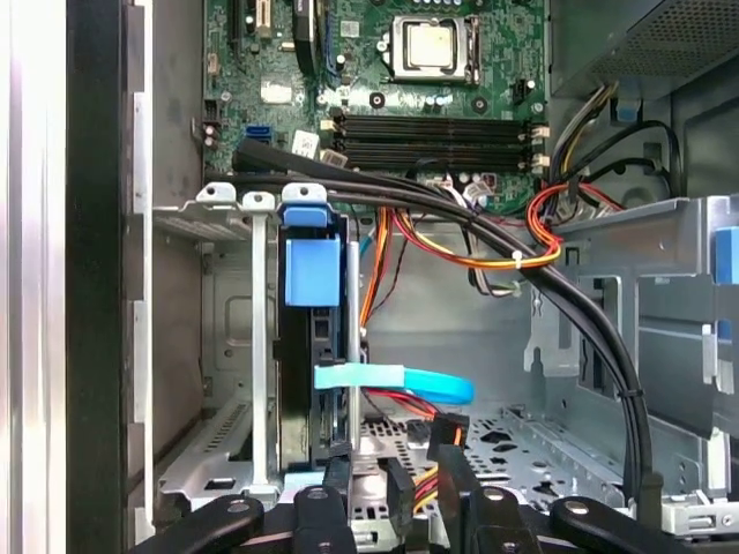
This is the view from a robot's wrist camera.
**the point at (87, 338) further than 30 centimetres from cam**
no

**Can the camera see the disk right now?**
yes

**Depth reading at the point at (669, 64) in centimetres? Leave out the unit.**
29.5

